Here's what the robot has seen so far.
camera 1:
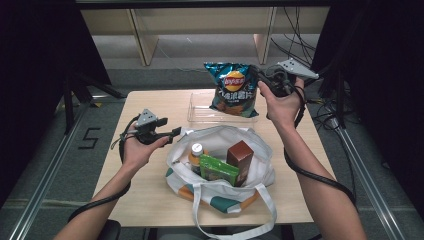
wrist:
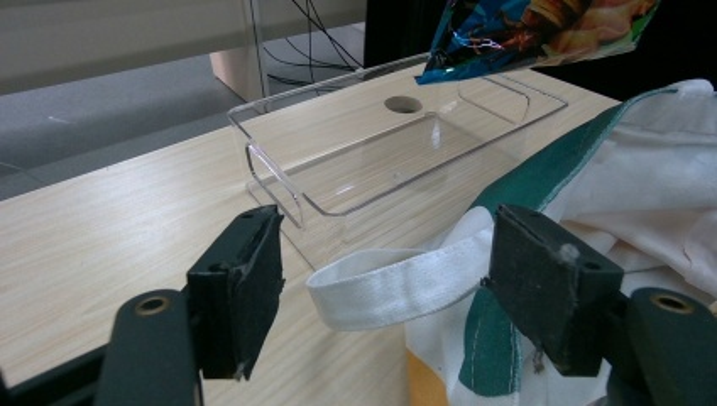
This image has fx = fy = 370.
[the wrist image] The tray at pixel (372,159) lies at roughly 383 millimetres from the camera.
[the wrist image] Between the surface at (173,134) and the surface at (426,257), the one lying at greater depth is the surface at (173,134).
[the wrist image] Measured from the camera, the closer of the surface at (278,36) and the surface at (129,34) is the surface at (129,34).
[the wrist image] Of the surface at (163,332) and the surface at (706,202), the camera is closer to the surface at (163,332).
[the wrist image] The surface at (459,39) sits 199 millimetres from the camera.
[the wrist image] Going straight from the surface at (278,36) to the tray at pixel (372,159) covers 1395 millimetres.
